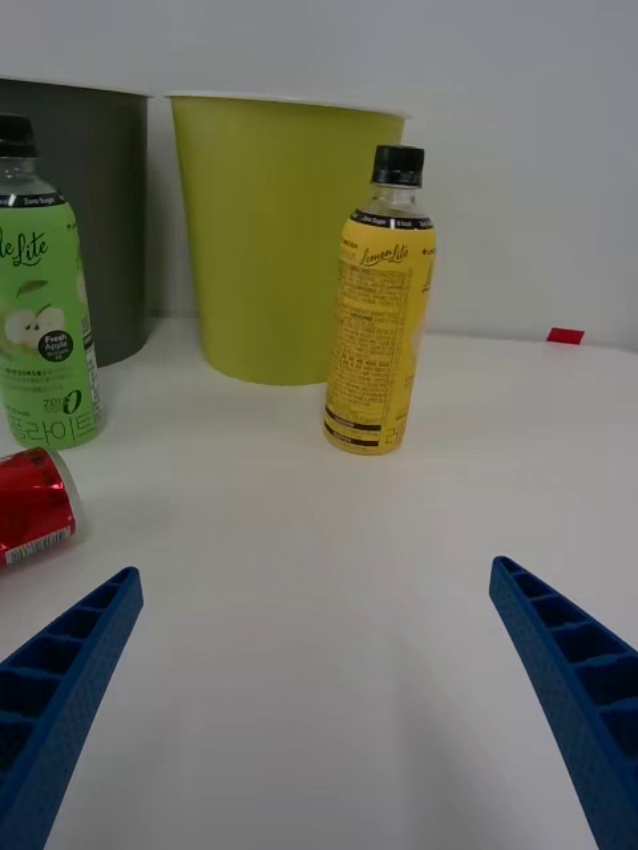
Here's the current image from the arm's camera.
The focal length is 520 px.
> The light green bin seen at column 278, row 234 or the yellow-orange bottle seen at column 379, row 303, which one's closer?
yellow-orange bottle
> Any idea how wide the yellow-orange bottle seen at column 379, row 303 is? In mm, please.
59
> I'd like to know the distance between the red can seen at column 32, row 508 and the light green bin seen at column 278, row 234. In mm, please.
269
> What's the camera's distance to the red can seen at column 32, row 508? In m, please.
0.257
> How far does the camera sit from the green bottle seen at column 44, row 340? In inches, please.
12.9
